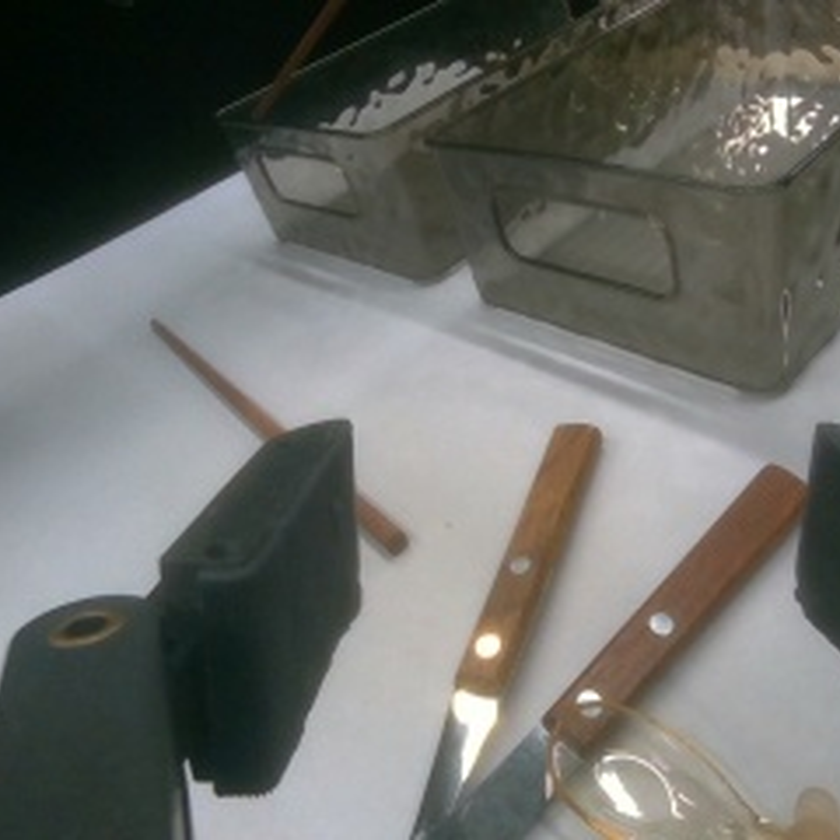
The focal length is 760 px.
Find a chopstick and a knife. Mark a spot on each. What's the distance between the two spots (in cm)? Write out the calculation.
Chopstick: at (390, 537), depth ≈ 24.1 cm
Knife: at (663, 631), depth ≈ 18.7 cm
Difference across the image ≈ 7.7 cm
Depth difference = 24.1 - 18.7 = 5.4 cm
Distance = sqrt(difference across the image^2 + depth difference^2) = sqrt(7.7^2 + 5.4^2) = 9.4 cm
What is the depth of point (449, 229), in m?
0.362
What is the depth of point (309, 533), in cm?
8.0
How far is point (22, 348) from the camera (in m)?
0.430
